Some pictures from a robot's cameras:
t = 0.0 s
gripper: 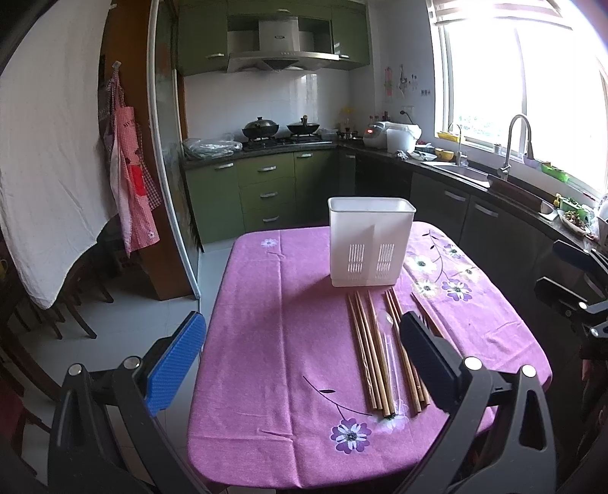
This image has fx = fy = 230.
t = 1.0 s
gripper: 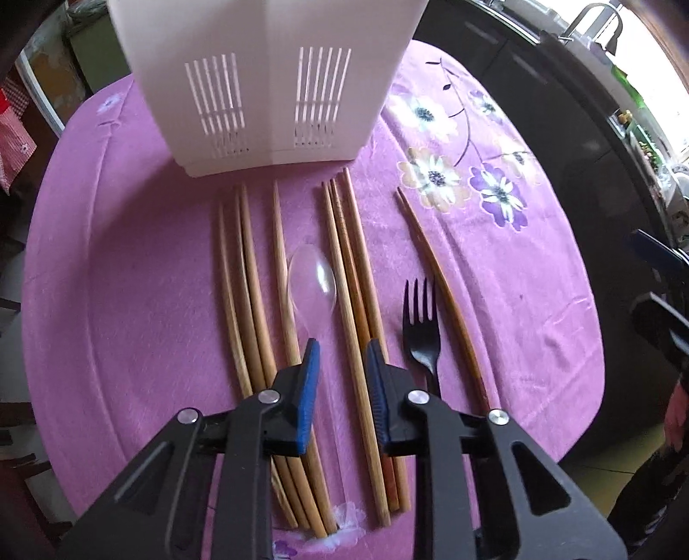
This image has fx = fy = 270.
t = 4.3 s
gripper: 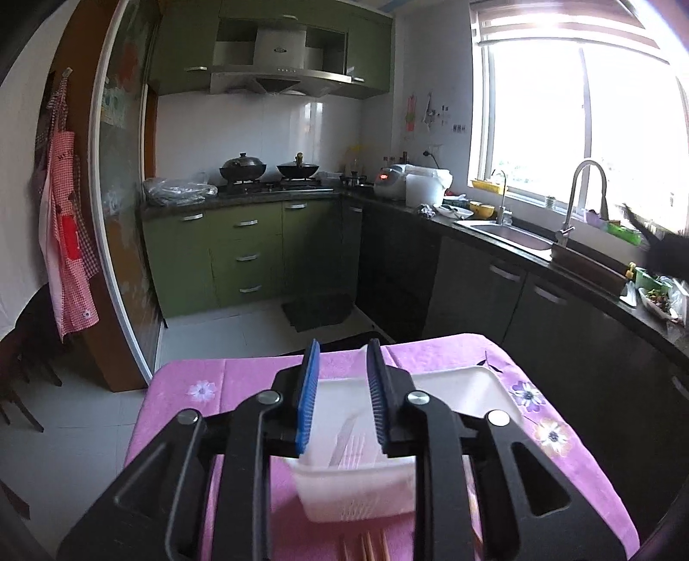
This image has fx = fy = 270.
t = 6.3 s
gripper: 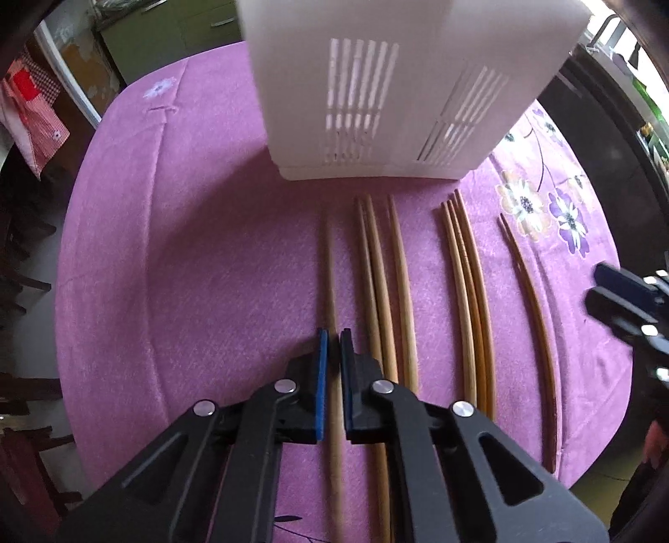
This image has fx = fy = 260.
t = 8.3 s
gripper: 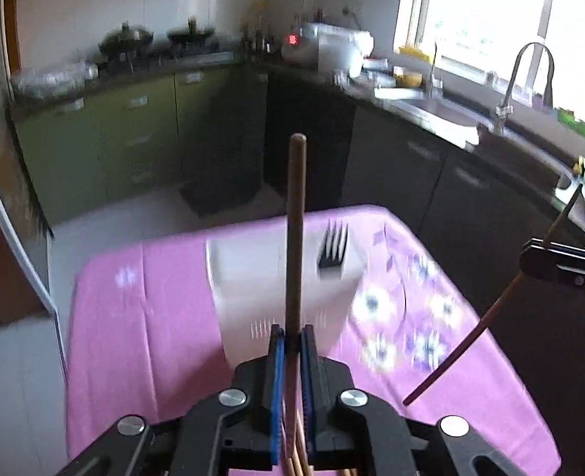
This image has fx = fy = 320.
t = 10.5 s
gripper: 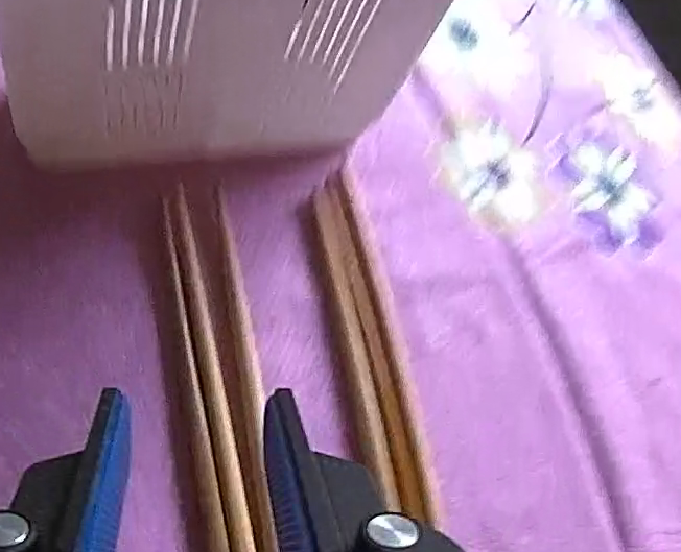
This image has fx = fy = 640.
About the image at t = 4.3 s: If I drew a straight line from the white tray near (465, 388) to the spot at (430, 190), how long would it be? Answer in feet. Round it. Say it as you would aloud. Four feet.
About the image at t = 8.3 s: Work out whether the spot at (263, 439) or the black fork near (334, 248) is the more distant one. The black fork near (334, 248).
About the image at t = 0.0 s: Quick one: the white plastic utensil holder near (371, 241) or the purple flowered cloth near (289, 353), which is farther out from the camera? The white plastic utensil holder.
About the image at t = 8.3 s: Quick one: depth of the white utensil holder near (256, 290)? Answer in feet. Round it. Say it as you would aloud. One foot.
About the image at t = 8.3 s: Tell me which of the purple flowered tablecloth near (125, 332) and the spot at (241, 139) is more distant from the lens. The spot at (241, 139).
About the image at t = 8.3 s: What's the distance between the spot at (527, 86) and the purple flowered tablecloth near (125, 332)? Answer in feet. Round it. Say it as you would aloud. Five feet.
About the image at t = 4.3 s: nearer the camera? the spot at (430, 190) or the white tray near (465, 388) The white tray near (465, 388).
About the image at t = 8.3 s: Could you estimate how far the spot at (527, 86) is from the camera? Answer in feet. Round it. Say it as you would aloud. Three feet.
